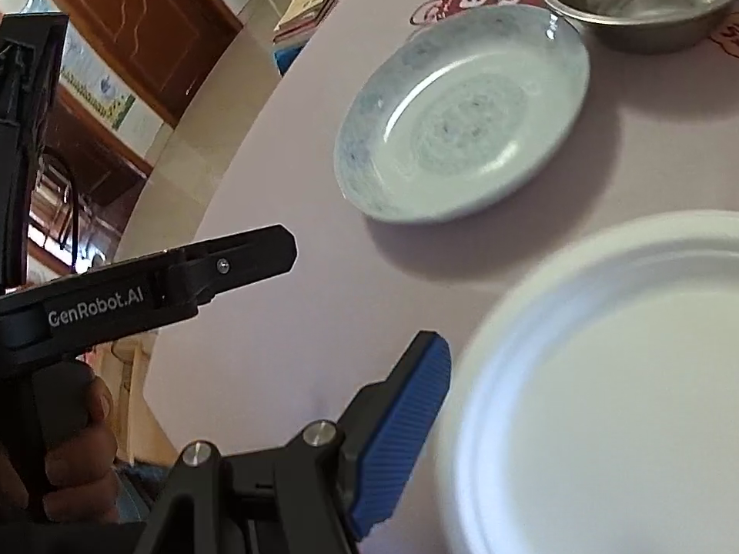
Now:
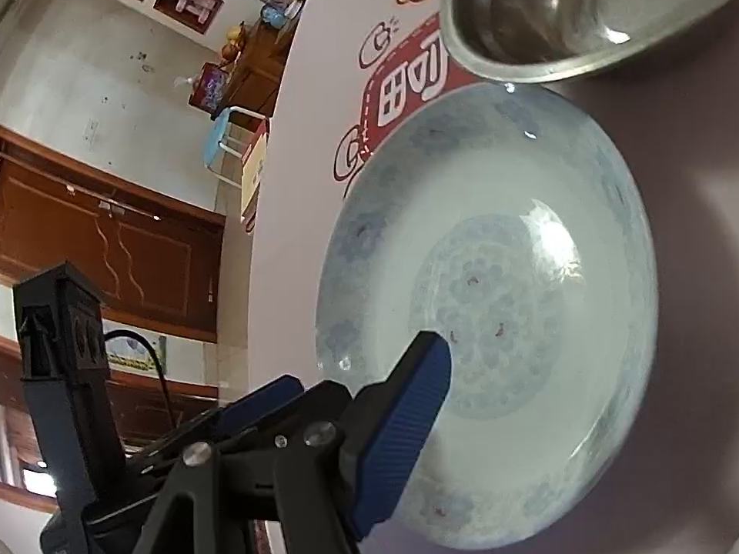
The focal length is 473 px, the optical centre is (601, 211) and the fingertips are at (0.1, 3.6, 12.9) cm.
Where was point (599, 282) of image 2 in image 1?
[542, 126]
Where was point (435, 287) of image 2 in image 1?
[451, 99]
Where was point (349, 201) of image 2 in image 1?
[421, 34]
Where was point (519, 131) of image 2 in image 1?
[547, 42]
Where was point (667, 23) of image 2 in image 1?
[640, 18]
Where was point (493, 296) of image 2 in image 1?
[482, 115]
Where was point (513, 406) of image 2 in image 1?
[457, 171]
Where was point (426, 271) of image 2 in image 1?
[450, 90]
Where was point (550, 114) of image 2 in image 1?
[567, 40]
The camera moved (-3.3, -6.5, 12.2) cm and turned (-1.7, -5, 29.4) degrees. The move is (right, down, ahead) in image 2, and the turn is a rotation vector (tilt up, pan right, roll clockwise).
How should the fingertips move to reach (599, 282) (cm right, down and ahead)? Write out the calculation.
In image 1: (542, 126)
Lens distortion: small
Corrected for the turn = (542, 126) rotated by (1.7, 5, -29.4) degrees = (544, 142)
Shift in y = 142 - 282 = -140 px
Pixels from centre = 142 - 211 = -69 px
Depth = (focal length * move down - pixels from centre * move ahead) / shift = (473 * (-6.5) - (-69) * 12.2) / (-140) = (-3074.5 - (-841.8)) / (-140) = -2232.7 / (-140) = 15.9 cm
Right of the camera = (x - centre x) * depth / focal length = (599 - 601) * 15.9 / 473 = -0.1 cm
Down from the camera = (y - centre y) * depth / focal length = (282 - 211) * 15.9 / 473 = 2.4 cm
From the fingertips = (right, down, depth) - fingertips = (-0.1, 2.4, 15.9) - (0.1, 3.6, 12.9) = (-0.2, -1.2, 3.0) cm
Would closing now pinch that exact spot? no
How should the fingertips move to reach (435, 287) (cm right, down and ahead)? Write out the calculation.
In image 1: (451, 99)
Lens distortion: small
Corrected for the turn = (451, 99) rotated by (1.7, 5, -29.4) degrees = (455, 164)
Shift in y = 164 - 287 = -123 px
Pixels from centre = 164 - 211 = -47 px
Depth = (focal length * move down - pixels from centre * move ahead) / shift = (473 * (-6.5) - (-47) * 12.2) / (-123) = (-3074.5 - (-573.4)) / (-123) = -2501.1 / (-123) = 20.3 cm
Right of the camera ~ -7.5 cm
Down from the camera ~ 3.4 cm
From the fingertips = (right, down, depth) - fingertips = (-7.5, 3.4, 20.3) - (0.1, 3.6, 12.9) = (-7.6, -0.2, 7.4) cm
Would closing now pinch that exact spot? no
